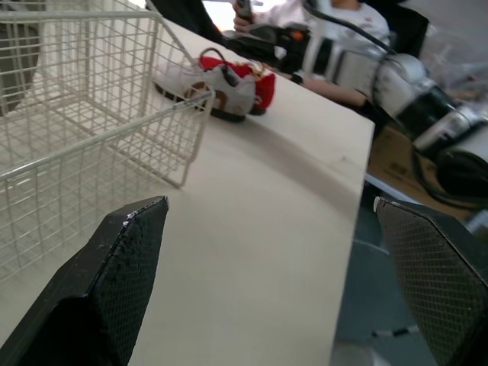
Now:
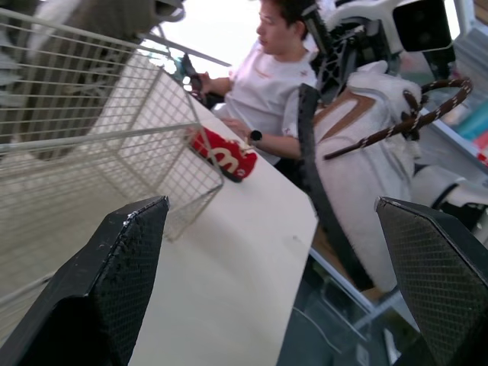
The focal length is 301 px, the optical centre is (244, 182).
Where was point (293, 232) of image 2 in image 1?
[341, 152]
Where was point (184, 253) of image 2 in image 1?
[197, 199]
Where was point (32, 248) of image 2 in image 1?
out of view
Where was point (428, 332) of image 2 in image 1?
on the gripper
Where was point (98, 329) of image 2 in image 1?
on the gripper
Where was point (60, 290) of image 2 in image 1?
on the gripper
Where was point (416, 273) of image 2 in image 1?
on the gripper
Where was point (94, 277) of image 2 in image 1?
on the gripper
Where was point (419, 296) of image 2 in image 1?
on the gripper
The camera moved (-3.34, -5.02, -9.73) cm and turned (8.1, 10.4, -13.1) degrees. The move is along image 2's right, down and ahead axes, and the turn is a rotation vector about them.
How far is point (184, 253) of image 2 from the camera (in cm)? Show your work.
Same point in image 1: (197, 199)
Lens distortion: small
Corrected for the turn = (197, 199) rotated by (-8.1, -10.4, 13.1) degrees = (130, 225)
Parallax in x = 130 − 184 = -54 px
Pixels from centre = 130 − 244 = -114 px
Depth = (focal length × move right − pixels from centre × move ahead) / parallax = (301 × (-3.34) − (-114) × (-9.73)) / (-54) = (-1005.34 − 1109.22) / (-54) = -2114.56 / (-54) = 39.2 cm
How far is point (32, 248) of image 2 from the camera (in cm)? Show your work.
Same point in image 1: out of view, so can't triangulate
Estimated depth ≈ 27.3 cm
